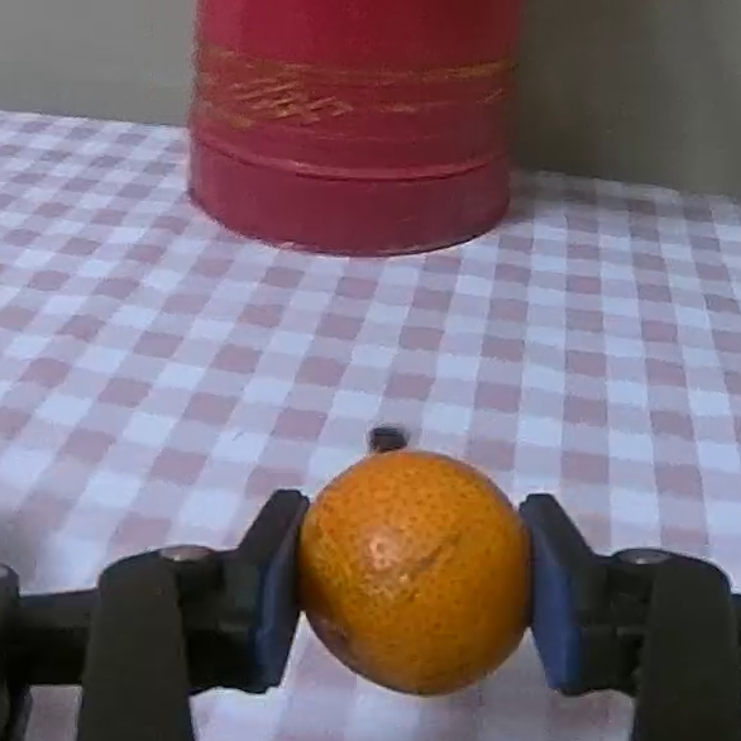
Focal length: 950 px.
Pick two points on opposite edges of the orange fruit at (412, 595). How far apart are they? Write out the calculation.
Physical span: about 3.3 cm
Endpoints: (409, 693), (417, 451)
Apparent span = sqrt((417 - 409)^2 + (693 - 451)^2) = 242 px
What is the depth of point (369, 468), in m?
0.129
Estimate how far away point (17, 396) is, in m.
0.287
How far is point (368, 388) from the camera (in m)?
0.310
